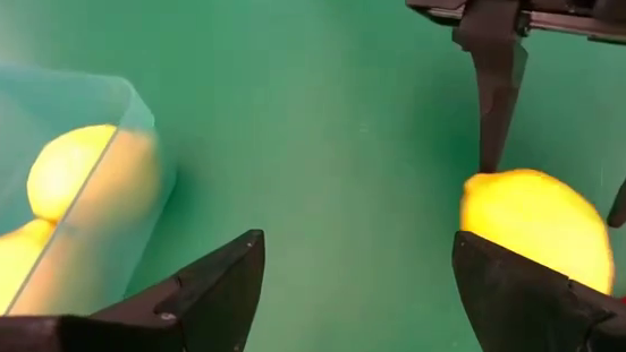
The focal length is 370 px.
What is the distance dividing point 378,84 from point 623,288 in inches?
6.86

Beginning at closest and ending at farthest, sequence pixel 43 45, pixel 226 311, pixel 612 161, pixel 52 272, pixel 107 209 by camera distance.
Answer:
pixel 226 311, pixel 52 272, pixel 107 209, pixel 612 161, pixel 43 45

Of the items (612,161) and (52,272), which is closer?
(52,272)

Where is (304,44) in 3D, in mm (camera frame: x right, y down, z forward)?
(-6, -97, 274)

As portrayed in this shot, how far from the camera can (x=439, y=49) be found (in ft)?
0.84

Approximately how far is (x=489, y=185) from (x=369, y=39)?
0.16m

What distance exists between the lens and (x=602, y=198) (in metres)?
0.19

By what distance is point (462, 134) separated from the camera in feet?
0.72

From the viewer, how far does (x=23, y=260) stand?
0.548ft

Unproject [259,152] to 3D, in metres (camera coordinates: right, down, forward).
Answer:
(-0.033, -0.015, 0.230)

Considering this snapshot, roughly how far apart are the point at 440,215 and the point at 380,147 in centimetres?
5.4

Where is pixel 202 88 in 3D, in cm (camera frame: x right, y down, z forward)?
(-7.8, -6.2, 26.4)

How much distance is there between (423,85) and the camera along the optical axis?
241mm

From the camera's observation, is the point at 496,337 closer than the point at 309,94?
Yes

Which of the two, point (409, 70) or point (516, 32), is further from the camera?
point (409, 70)

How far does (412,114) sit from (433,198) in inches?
2.35

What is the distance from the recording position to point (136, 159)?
18.6cm

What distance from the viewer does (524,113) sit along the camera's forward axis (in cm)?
22.2

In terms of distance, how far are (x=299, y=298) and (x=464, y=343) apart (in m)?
0.08

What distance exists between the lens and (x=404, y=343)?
6.54 inches

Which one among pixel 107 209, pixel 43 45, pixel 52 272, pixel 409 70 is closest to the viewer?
pixel 52 272

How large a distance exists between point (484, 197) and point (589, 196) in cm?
8.4

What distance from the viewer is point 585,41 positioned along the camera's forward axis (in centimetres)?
24.4
